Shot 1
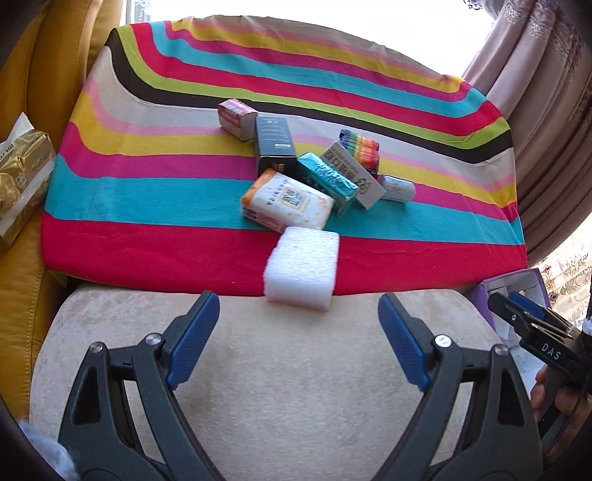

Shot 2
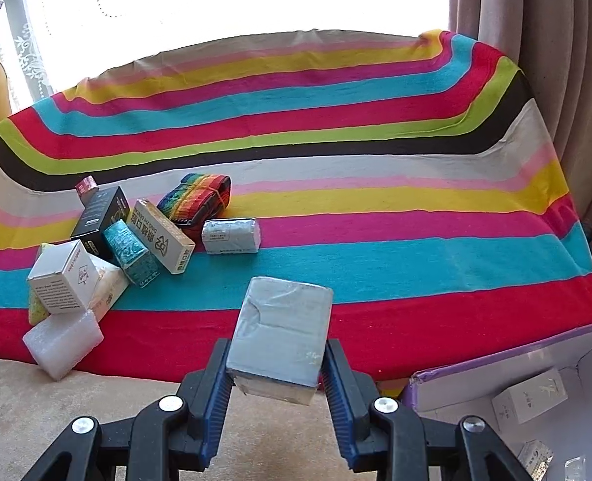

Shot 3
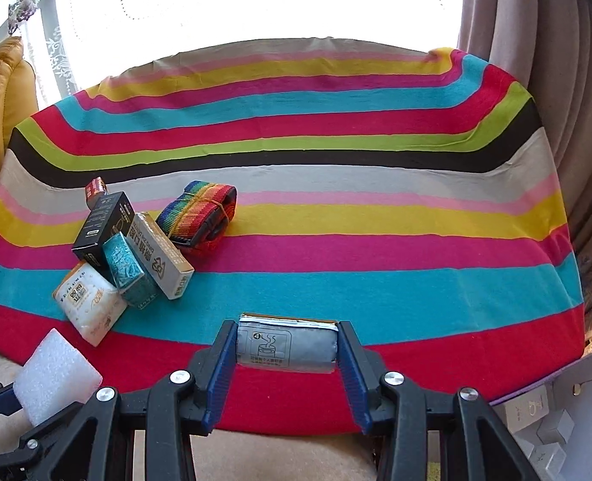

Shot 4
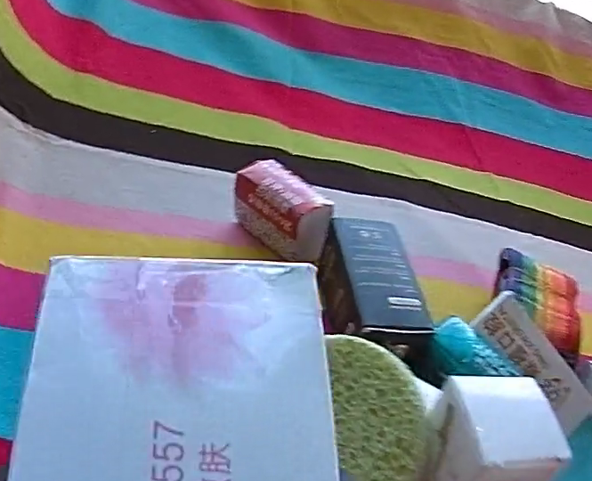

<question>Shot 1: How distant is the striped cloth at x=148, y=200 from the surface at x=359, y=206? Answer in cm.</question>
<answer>It comes to 23.3 centimeters.</answer>
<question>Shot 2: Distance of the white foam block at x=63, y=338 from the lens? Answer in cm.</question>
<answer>16.0 centimeters, roughly.</answer>
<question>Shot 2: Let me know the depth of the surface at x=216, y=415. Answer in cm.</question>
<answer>About 7.6 centimeters.</answer>
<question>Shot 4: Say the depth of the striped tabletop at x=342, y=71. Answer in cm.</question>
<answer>The camera is 53.9 centimeters from the striped tabletop at x=342, y=71.</answer>
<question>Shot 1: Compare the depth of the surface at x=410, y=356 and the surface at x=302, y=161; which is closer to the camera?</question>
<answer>The surface at x=410, y=356 is the nearer one.</answer>
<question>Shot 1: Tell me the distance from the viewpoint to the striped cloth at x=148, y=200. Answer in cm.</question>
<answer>The striped cloth at x=148, y=200 sits about 19.7 centimeters away.</answer>
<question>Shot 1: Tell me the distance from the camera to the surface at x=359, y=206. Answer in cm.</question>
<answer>The depth is 25.4 centimeters.</answer>
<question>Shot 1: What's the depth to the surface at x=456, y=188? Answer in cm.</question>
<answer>It's about 34.7 centimeters away.</answer>
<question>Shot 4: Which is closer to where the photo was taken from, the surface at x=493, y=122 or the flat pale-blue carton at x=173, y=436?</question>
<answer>The flat pale-blue carton at x=173, y=436 is closest.</answer>
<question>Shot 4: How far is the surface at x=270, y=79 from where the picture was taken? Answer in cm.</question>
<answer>Estimated at 50.6 centimeters.</answer>
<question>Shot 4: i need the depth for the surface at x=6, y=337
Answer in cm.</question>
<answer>Maybe 23.8 centimeters.</answer>
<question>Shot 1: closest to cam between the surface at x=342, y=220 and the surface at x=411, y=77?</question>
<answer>The surface at x=342, y=220 sits closer.</answer>
